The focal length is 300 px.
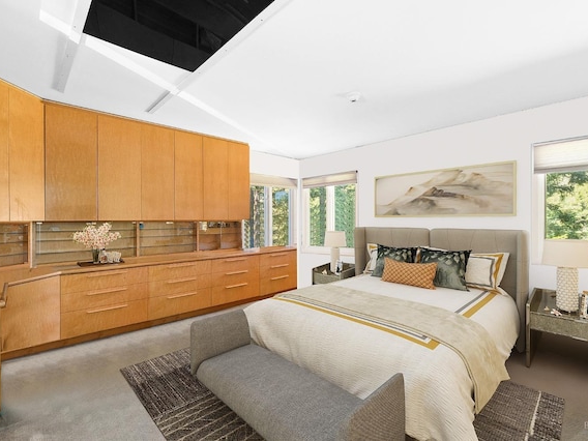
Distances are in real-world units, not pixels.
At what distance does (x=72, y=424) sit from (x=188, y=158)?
3040 millimetres

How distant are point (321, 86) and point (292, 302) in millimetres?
1877

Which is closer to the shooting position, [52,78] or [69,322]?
[52,78]

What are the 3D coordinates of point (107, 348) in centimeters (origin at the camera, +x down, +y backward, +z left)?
(131, -299, 191)

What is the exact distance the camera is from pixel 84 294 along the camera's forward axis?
3023 mm

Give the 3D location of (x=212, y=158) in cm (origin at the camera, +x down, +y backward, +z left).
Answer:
(-89, -428, 118)

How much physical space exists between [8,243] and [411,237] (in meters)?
4.47

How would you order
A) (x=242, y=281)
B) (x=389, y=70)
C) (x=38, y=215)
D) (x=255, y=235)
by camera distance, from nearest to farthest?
(x=389, y=70) → (x=38, y=215) → (x=242, y=281) → (x=255, y=235)

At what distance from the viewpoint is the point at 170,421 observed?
75.4 inches

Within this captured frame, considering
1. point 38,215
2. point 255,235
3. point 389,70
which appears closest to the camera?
point 389,70

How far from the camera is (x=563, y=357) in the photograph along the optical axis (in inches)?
108

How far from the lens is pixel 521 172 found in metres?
3.20

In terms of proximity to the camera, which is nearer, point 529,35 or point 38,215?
point 529,35

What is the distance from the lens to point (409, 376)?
1.51 meters

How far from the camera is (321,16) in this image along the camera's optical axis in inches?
66.7

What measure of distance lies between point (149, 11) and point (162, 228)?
3033 millimetres

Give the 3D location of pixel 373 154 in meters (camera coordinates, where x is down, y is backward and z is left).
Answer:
(-0.98, -4.46, -1.18)

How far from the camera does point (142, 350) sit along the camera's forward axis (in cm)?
296

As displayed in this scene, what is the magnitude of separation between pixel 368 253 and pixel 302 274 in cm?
156

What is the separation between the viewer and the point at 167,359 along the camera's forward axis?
277 cm

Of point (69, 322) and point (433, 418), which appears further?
point (69, 322)

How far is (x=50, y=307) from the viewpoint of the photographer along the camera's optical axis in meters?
2.82

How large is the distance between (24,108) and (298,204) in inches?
155
